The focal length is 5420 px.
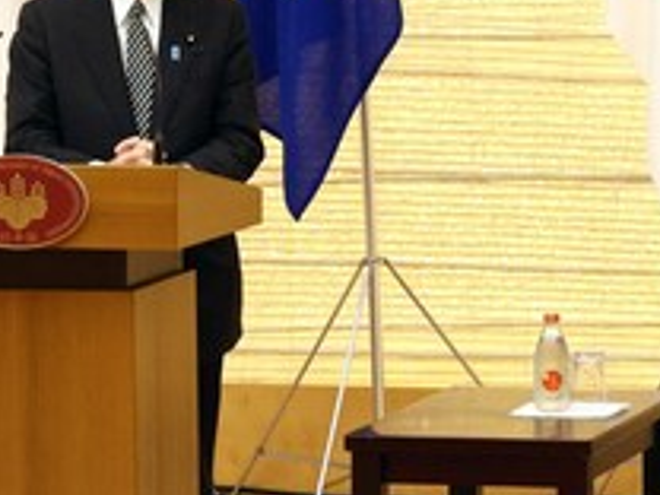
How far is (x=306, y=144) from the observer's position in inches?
511

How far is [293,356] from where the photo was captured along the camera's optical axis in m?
14.8

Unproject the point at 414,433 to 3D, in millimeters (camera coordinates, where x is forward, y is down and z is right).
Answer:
(8865, 303, 137)

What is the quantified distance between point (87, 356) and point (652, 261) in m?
5.77

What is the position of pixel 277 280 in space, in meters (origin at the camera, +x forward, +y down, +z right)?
(14.82, 0.09, -0.14)

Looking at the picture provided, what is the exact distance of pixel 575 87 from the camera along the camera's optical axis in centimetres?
1442

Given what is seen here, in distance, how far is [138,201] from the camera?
8658mm

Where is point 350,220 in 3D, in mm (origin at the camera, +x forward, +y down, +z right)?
(14744, -73, 56)

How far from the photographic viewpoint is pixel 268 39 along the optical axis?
13103mm

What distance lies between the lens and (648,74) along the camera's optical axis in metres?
13.0

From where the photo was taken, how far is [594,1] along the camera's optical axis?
47.3 ft

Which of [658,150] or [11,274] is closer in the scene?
[11,274]

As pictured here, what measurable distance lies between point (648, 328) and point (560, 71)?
28.5 inches

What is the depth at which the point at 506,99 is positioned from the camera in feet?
47.6

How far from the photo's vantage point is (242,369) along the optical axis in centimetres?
1485

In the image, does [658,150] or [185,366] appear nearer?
[185,366]

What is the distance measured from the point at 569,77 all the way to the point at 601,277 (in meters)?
0.54

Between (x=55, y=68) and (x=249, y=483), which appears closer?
(x=55, y=68)

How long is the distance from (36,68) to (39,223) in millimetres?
1349

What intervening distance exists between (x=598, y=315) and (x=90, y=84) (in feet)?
15.5

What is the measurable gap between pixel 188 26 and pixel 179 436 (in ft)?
3.50
